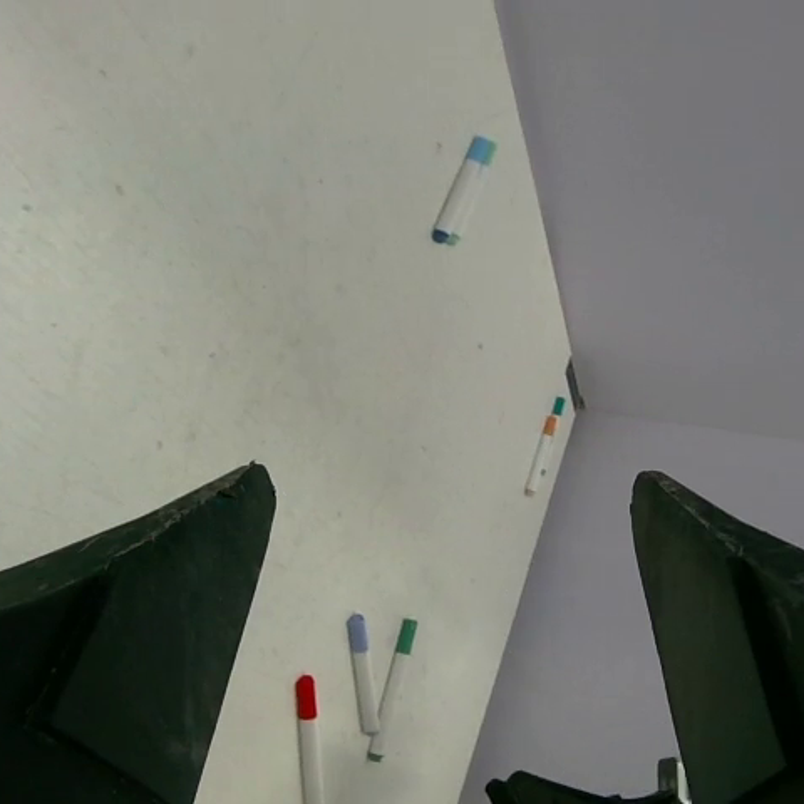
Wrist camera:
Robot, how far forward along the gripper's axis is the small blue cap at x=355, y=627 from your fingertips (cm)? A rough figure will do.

Something like 11 centimetres.

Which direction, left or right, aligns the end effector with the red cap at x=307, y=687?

Confirmed: left.

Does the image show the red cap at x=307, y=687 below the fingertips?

Yes.

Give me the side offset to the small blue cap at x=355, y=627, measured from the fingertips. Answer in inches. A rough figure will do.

3 inches left or so.

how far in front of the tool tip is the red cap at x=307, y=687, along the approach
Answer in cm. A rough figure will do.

About 6 centimetres along the axis.

